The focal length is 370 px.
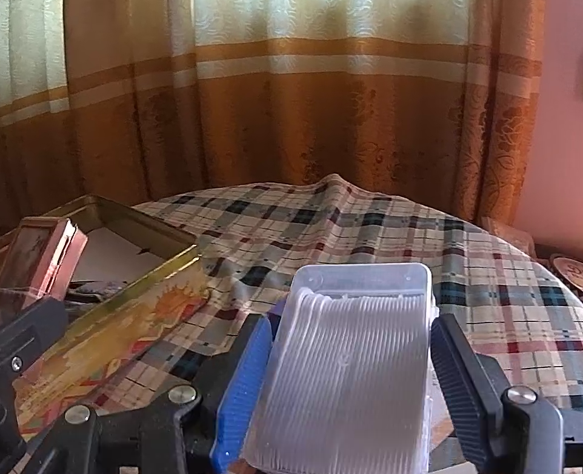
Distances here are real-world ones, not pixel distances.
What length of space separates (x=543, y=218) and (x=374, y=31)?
1.827 ft

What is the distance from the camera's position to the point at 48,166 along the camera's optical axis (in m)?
0.907

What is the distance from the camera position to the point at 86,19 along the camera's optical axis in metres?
0.597

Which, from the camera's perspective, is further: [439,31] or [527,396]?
[439,31]

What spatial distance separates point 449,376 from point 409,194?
0.648m

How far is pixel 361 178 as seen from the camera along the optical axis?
26.06 inches

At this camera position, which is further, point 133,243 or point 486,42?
point 486,42

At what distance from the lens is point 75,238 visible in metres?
0.149

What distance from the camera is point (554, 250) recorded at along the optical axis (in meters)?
0.700

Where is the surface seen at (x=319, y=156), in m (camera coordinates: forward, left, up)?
(0.699, -0.051, 0.153)

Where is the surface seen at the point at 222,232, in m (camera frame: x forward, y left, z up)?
(0.386, 0.073, 0.004)

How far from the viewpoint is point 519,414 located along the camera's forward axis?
0.061 meters

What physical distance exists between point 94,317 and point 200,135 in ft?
1.932

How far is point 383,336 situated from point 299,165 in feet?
1.990

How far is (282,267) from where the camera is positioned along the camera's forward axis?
1.060ft

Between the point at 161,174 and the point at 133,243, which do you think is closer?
the point at 133,243

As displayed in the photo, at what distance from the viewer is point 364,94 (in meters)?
0.591

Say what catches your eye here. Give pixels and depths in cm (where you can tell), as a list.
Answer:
- clear plastic box (350, 365)
- plaid tablecloth (344, 220): 37.6 cm
